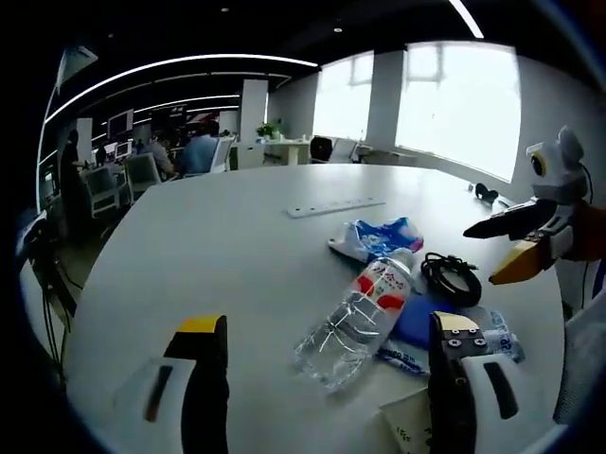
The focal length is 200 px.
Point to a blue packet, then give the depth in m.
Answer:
[380, 236], 0.307 m

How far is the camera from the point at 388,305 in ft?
0.482

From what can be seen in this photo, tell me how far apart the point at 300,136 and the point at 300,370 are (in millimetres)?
5304

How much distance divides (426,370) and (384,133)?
3.223 meters

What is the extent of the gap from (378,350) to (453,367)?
12.1 cm

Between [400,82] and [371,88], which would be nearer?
[400,82]

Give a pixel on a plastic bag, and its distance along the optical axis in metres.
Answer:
(418, 323), 0.176 metres

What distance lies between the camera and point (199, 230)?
1.096ft

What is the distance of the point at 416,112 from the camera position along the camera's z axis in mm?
2222

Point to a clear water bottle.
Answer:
(357, 310)

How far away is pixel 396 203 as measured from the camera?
21.68 inches

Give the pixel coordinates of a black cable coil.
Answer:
(452, 278)

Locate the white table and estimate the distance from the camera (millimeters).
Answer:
[208,255], 270 millimeters

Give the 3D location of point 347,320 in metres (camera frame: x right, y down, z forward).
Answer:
(0.020, 0.068, 0.145)

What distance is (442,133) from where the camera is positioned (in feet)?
6.636

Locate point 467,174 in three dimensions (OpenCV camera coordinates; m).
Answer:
(1.747, -0.701, 1.866)

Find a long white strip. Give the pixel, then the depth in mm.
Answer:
[337,206], 484 mm

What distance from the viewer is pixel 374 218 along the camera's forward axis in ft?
1.439

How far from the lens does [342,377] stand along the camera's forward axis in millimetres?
133

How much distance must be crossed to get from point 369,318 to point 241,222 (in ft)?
1.037

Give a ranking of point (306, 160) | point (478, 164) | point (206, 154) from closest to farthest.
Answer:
1. point (206, 154)
2. point (478, 164)
3. point (306, 160)

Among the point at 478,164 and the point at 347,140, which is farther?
the point at 347,140

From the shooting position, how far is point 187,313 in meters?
0.172
